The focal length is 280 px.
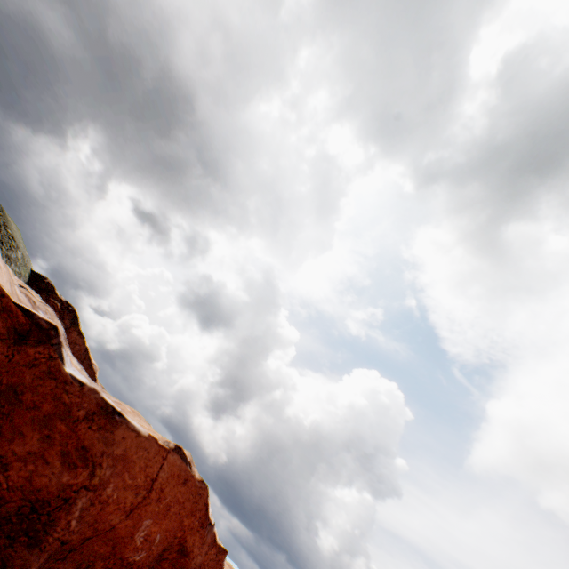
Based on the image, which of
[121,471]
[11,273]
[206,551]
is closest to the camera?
[121,471]

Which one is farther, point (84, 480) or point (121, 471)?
point (121, 471)

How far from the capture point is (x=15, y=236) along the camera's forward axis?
50.0m

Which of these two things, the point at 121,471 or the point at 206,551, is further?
the point at 206,551

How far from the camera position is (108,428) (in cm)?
1218

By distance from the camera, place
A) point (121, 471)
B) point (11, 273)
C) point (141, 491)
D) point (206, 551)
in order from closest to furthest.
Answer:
point (121, 471)
point (141, 491)
point (11, 273)
point (206, 551)

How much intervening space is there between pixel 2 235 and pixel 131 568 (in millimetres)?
49857

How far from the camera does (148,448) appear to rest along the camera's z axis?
44.8 ft

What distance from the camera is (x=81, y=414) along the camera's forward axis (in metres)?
11.8

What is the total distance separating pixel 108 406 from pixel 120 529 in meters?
6.24

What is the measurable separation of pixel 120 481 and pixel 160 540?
17.3ft

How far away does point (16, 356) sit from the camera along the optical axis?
11.6 meters

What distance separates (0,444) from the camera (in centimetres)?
1098

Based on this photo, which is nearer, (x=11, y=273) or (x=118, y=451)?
(x=118, y=451)

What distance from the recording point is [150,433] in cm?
1466

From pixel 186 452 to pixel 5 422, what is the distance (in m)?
8.54

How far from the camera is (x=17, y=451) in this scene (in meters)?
11.1

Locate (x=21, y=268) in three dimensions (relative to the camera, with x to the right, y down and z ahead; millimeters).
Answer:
(-43113, -2699, 46688)

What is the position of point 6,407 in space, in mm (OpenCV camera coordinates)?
(-10979, 4866, 11242)

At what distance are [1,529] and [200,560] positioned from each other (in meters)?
12.9

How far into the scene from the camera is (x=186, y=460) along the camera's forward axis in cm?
1622

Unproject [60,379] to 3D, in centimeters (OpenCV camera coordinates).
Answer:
(-933, 394, 1183)

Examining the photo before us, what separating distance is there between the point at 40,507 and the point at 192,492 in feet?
24.6
